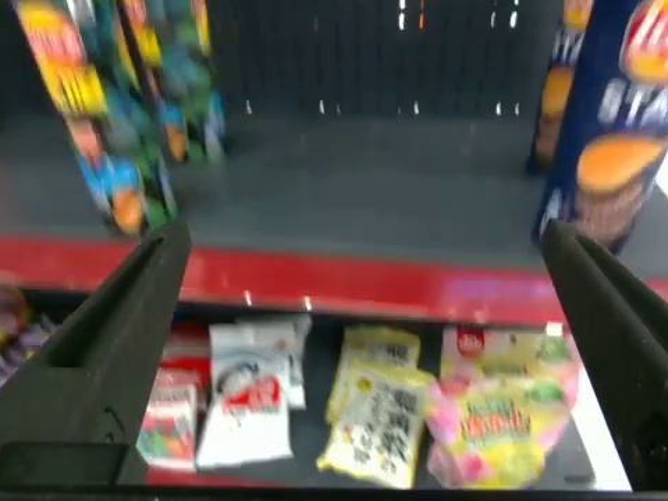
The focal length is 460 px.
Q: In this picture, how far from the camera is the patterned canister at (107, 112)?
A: 13 inches
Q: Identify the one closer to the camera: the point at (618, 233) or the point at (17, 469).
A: the point at (17, 469)
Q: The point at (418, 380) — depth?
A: 29 inches
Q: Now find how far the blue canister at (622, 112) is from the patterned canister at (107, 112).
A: 13 inches
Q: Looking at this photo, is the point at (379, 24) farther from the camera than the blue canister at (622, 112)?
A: yes
